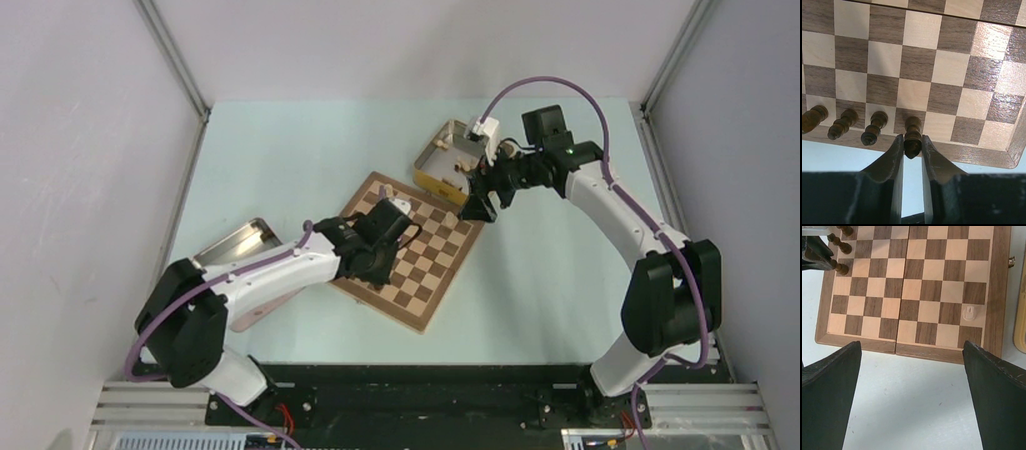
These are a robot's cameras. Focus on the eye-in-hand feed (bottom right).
Measured from the camera, the yellow tin at (1023, 299) is 26.2 centimeters away.
To be in line with the yellow tin at (1023, 299), the fingertips should slide 13.9 centimeters to the right.
